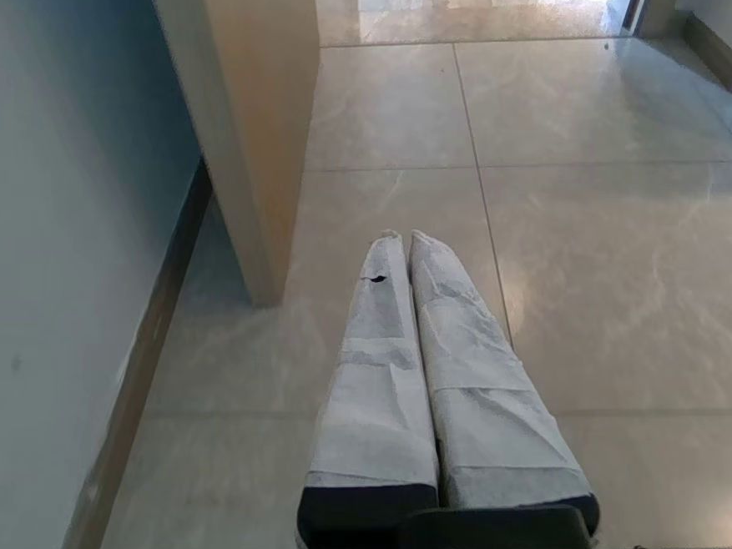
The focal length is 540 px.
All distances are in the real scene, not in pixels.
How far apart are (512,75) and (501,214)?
0.59 m

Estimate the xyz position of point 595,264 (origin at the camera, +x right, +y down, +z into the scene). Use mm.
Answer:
(432, -18, 1036)

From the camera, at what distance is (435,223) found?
112.5cm

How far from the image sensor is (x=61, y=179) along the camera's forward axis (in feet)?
2.22

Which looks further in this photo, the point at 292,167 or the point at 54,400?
the point at 292,167

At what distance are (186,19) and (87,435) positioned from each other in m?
0.54

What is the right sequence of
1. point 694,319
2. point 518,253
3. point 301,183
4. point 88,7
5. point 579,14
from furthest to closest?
point 579,14
point 301,183
point 518,253
point 694,319
point 88,7

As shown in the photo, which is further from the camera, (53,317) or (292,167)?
(292,167)

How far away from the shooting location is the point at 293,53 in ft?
3.82

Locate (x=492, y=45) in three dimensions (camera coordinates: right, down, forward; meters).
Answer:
(0.376, -0.685, 1.643)

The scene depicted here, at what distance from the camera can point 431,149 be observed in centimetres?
130.1

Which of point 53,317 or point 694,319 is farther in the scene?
point 694,319

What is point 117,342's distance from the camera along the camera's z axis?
0.81m

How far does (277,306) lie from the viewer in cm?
99.3

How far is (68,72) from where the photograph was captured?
695 mm

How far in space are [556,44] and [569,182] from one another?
0.66m

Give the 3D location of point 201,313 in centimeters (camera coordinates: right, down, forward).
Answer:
(-30.0, 7.1, 99.0)

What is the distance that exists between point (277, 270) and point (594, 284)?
576 millimetres

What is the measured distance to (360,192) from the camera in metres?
1.20

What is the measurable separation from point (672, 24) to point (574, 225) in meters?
0.94

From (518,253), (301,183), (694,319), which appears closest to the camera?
(694,319)

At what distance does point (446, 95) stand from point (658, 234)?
65.9 cm

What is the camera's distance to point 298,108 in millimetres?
1200
